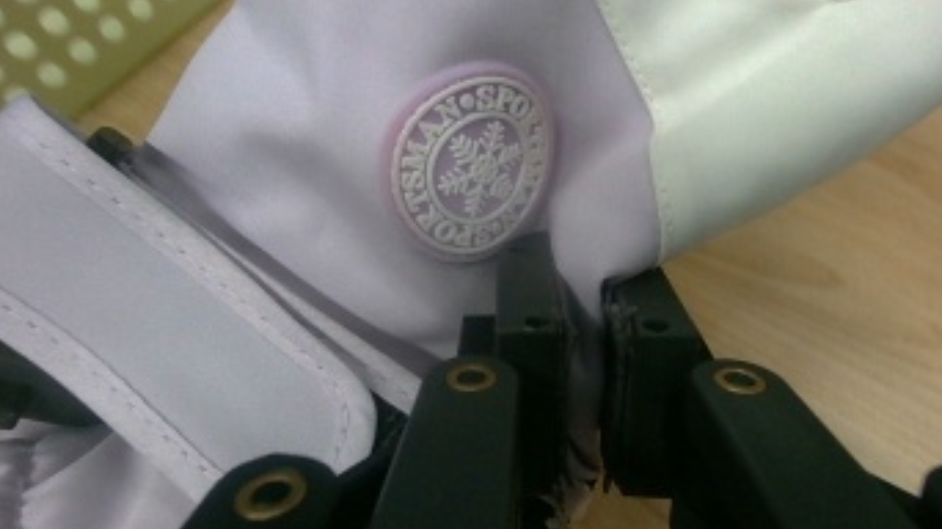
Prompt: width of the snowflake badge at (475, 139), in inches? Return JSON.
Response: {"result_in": 1.1}

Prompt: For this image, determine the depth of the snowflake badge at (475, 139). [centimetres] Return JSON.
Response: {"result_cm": 8.8}

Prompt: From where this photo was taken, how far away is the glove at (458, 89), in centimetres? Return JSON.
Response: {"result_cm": 8.3}

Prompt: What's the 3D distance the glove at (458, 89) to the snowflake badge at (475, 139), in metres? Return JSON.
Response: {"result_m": 0.008}

